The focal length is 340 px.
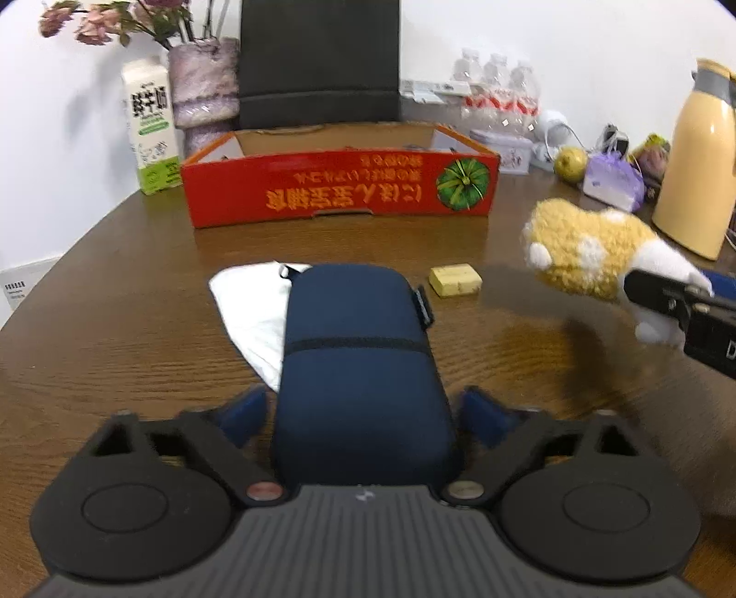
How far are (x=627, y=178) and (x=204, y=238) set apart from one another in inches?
23.90

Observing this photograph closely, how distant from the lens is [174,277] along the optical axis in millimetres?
253

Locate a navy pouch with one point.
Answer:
[358, 368]

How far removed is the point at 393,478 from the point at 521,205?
0.396 m

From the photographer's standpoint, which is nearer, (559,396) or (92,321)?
(559,396)

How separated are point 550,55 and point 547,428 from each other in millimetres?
787

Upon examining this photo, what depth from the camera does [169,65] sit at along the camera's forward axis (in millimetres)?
380

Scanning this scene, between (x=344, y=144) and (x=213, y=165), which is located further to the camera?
(x=344, y=144)

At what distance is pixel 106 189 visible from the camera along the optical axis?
1.884 ft

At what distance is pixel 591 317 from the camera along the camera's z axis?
0.701 feet

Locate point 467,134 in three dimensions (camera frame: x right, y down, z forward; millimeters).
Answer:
(189, -320, 562)

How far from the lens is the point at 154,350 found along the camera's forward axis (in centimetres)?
18.5

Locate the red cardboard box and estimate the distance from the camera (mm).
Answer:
(337, 189), 319 mm

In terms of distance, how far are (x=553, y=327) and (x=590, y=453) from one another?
159 millimetres

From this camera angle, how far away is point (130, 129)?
1.274 feet

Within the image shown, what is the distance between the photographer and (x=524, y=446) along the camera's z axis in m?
0.074

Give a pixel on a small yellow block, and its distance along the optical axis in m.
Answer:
[455,279], 0.227 m

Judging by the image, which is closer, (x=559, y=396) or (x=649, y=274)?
(x=649, y=274)

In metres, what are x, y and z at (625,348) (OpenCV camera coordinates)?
(0.180, 0.029, 0.186)

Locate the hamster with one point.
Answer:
(588,248)

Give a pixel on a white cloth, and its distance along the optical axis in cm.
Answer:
[250,313], 19.0 cm

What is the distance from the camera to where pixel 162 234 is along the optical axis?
1.063 feet

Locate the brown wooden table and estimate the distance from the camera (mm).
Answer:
(116, 299), 230 mm
